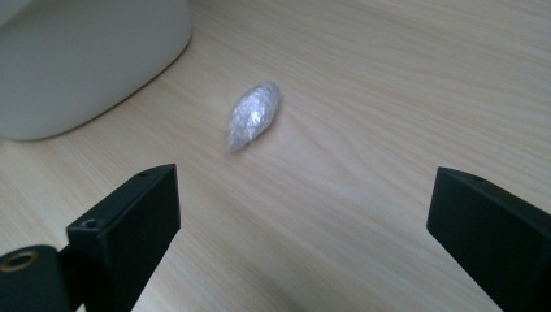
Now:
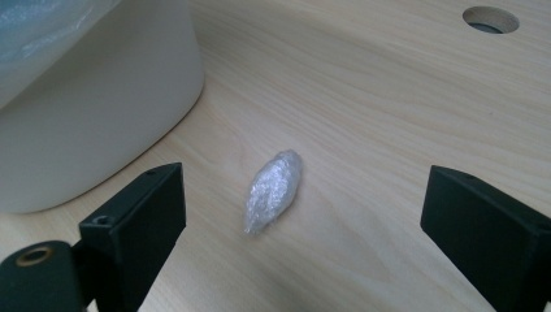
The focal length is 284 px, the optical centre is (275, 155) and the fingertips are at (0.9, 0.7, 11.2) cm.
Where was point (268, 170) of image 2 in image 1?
[249, 96]
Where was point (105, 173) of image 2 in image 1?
[102, 107]
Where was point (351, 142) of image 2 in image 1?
[325, 78]
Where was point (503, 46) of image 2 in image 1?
[482, 2]
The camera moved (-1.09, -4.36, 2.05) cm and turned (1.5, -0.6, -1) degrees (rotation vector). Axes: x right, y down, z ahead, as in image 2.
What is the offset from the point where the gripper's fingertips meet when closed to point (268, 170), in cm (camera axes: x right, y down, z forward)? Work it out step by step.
In image 1: (249, 96)
Lens distortion: small
With the camera's turn undone = (249, 96) rotated by (-1.5, 0.6, 1) degrees = (253, 103)
Disparity in y = 103 − 170 = -67 px
Pixels from centre = 103 − 155 = -52 px
Depth = (focal length × move down − pixels from centre × move ahead) / disparity = (284 × (-4.36) − (-52) × 2.05) / (-67) = (-1238.24 − (-106.6)) / (-67) = -1131.64 / (-67) = 16.9 cm
Right of the camera = (x − centre x) × depth / focal length = (268 − 275) × 16.9 / 284 = -0.4 cm
Down from the camera = (y − centre y) × depth / focal length = (170 − 155) × 16.9 / 284 = 0.9 cm
From the fingertips = (right, down, depth) − fingertips = (-0.4, 0.9, 16.9) − (0.9, 0.7, 11.2) = (-1.3, 0.2, 5.7) cm
Is that point where the fingertips would close? no
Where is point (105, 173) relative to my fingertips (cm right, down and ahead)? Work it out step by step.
In image 1: (102, 107)
Lens distortion: small
With the camera's turn undone = (102, 107) rotated by (-1.5, 0.6, 1) degrees = (108, 112)
Disparity in y = 112 − 173 = -61 px
Pixels from centre = 112 − 155 = -43 px
Depth = (focal length × move down − pixels from centre × move ahead) / disparity = (284 × (-4.36) − (-43) × 2.05) / (-61) = (-1238.24 − (-88.15)) / (-61) = -1150.09 / (-61) = 18.9 cm
Right of the camera = (x − centre x) × depth / focal length = (105 − 275) × 18.9 / 284 = -11.3 cm
Down from the camera = (y − centre y) × depth / focal length = (173 − 155) × 18.9 / 284 = 1.2 cm
From the fingertips = (right, down, depth) − fingertips = (-11.3, 1.2, 18.9) − (0.9, 0.7, 11.2) = (-12.2, 0.5, 7.7) cm
Is that point where the fingertips would close? no
